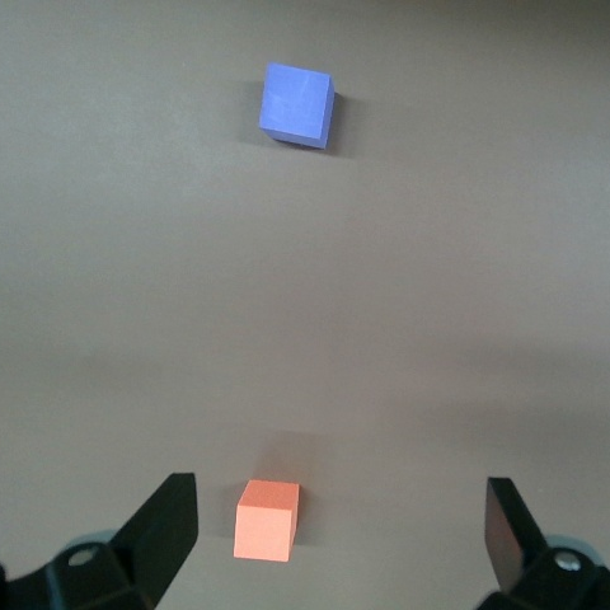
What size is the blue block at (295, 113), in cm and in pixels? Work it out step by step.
Physical span: about 6.7 cm
Opposite edges: (291, 142), (303, 69)
Span in the image = sqrt((303 - 291)^2 + (142 - 69)^2) = 74 px
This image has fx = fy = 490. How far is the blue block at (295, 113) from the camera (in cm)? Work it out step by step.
Distance = focal length * physical span / span in the image = 490 * 6.7 / 74 = 44.4 cm
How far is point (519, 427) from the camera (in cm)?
57.9
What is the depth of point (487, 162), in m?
0.532
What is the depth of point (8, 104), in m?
0.513
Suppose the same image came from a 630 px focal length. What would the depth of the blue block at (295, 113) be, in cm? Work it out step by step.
Distance = focal length * physical span / span in the image = 630 * 6.7 / 74 = 57.0 cm
